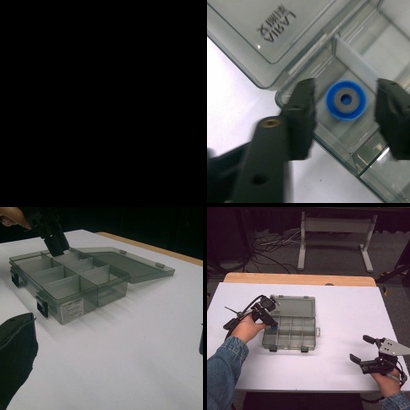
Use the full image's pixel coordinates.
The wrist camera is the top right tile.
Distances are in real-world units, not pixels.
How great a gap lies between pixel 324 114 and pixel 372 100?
0.039m

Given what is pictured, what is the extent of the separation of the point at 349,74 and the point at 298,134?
7.8 cm

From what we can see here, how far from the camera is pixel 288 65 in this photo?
0.112 m

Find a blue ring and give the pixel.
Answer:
(346, 101)

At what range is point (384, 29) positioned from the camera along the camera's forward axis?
13.5 cm

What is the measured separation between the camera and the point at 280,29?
0.128 meters

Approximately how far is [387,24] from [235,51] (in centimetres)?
11.4

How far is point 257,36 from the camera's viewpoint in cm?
13.2

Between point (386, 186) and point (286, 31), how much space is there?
5.38 inches

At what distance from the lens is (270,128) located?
0.231ft

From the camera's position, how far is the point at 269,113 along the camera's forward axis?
0.482 ft

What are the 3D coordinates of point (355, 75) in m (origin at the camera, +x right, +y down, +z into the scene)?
(0.036, -0.020, 0.137)

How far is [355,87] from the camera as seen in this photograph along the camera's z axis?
4.98 inches

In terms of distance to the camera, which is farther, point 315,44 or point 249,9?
point 249,9

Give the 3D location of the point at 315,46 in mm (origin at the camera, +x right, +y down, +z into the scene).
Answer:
(4, -32, 106)

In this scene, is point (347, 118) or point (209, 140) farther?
point (209, 140)

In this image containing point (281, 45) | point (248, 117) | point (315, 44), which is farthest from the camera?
point (248, 117)

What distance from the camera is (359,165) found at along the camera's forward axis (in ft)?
0.452
